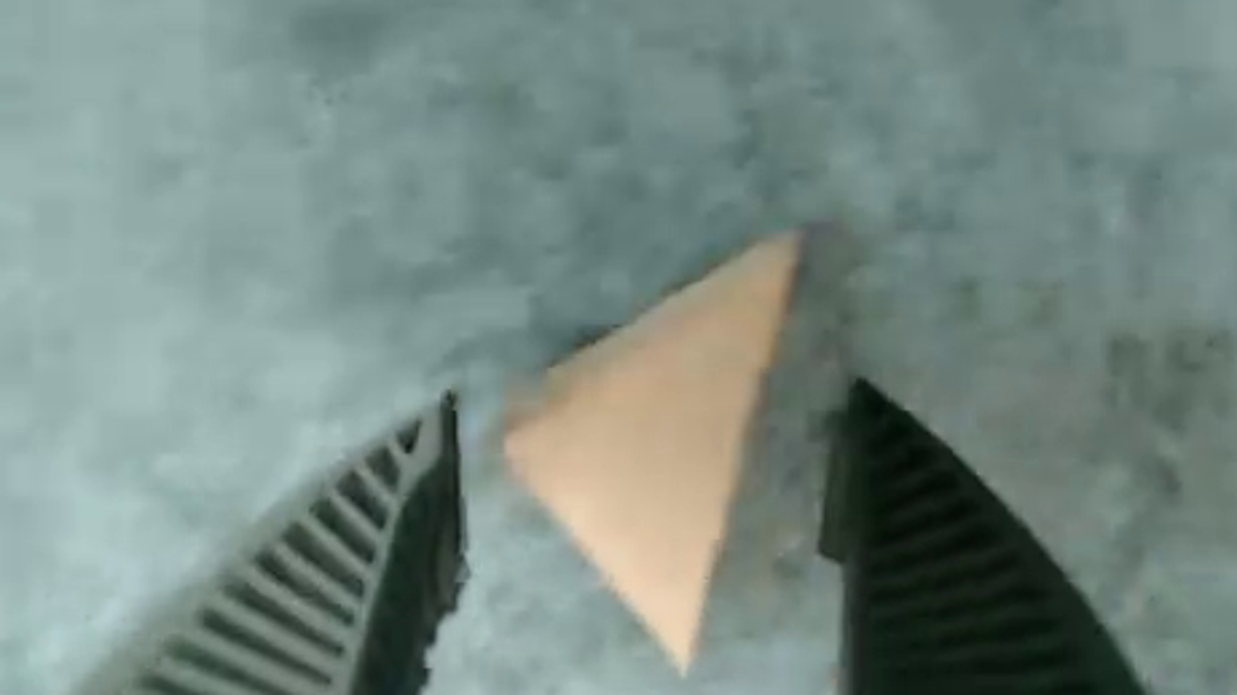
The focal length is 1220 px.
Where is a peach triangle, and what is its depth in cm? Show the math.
Location: (658, 446)
Endpoints: (535, 397), (740, 452)
Apparent span = √((740 - 535)² + (452 - 397)²) = 212 px
Real span ≈ 2.2 cm
Depth = focal length × real span / apparent span = 1220 × 2.2 / 212 = 12.7 cm
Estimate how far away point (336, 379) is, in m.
0.13
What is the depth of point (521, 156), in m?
0.12
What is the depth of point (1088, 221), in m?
0.12
